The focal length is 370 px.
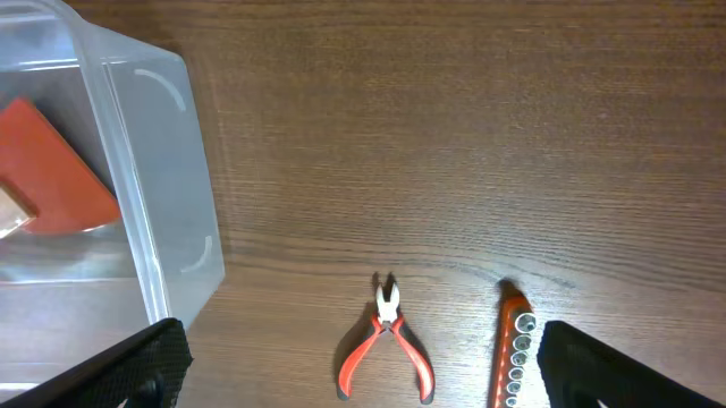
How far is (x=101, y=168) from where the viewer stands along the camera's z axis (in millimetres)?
263

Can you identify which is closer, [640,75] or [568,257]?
[640,75]

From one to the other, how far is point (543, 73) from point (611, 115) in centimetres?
5.1

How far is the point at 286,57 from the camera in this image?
0.233 metres

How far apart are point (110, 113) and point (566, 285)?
292 millimetres

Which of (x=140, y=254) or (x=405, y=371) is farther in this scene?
(x=405, y=371)

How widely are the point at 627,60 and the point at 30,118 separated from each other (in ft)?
1.267

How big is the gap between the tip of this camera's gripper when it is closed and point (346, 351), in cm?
21.5

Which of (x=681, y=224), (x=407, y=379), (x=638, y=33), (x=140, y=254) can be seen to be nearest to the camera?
(x=140, y=254)

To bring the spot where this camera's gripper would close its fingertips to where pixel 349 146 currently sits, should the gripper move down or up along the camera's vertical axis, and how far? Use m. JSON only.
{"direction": "up", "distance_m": 0.072}

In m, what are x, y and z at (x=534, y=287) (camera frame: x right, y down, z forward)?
(0.127, 0.061, 0.265)

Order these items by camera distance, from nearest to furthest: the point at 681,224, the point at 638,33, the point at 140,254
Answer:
the point at 140,254
the point at 638,33
the point at 681,224

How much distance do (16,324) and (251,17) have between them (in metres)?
0.324

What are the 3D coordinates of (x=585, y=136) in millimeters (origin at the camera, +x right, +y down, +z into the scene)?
(144, -42, 233)

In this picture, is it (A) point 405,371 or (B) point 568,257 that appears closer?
(B) point 568,257

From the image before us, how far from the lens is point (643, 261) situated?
0.253 meters

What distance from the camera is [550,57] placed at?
22.2cm

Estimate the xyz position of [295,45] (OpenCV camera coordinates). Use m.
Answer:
(-0.040, -0.099, 0.231)

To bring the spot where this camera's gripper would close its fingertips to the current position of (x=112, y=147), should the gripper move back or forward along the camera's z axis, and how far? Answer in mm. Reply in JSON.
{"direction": "forward", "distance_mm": 58}

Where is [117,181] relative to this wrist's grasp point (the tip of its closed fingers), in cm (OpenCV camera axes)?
(-10.4, -4.4, 6.2)

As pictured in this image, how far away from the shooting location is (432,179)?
9.77 inches

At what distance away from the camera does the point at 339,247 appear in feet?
0.877

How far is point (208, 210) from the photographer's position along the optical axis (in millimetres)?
255

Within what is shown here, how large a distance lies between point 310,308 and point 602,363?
23.5 centimetres

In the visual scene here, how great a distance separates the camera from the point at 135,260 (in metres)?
0.168

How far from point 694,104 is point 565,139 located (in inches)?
3.02

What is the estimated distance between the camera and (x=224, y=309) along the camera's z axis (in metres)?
0.290
